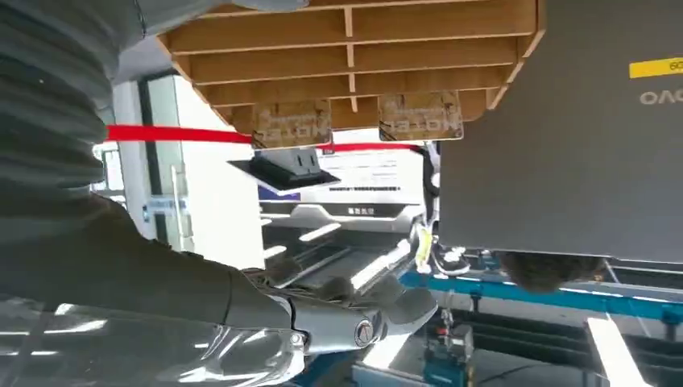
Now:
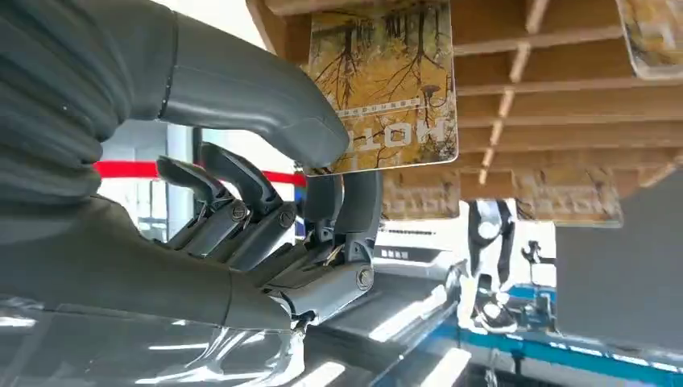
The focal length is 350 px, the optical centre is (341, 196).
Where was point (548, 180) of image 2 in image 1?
[407, 103]
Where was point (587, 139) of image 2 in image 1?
[427, 61]
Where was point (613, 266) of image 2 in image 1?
[483, 183]
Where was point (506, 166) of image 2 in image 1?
[370, 92]
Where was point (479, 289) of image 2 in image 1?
[433, 237]
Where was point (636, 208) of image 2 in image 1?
[502, 131]
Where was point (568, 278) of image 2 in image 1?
[448, 197]
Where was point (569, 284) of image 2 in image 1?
[448, 202]
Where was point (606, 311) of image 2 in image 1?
[476, 222]
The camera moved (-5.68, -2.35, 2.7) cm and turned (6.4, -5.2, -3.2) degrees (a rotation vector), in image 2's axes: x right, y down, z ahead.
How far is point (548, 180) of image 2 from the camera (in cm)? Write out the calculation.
In image 1: (407, 103)
Lens distortion: small
Without the rotation = (407, 103) rotated by (-6.4, 5.2, 3.2) degrees = (443, 147)
Parallax in x = 443 - 548 = -105 px
Pixels from centre = 443 - 341 = 102 px
Depth = (focal length × move right - pixels from centre × move ahead) / parallax = (350 × (-5.68) - 102 × 2.7) / (-105) = (-1988 - 275.4) / (-105) = -2263.4 / (-105) = 21.6 cm
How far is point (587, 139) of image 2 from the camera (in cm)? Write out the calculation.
In image 1: (427, 61)
Lens distortion: small
Without the rotation = (427, 61) rotated by (-6.4, 5.2, 3.2) degrees = (464, 107)
Parallax in x = 464 - 587 = -123 px
Pixels from centre = 464 - 341 = 123 px
Depth = (focal length × move right - pixels from centre × move ahead) / parallax = (350 × (-5.68) - 123 × 2.7) / (-123) = (-1988 - 332.1) / (-123) = -2320.1 / (-123) = 18.9 cm
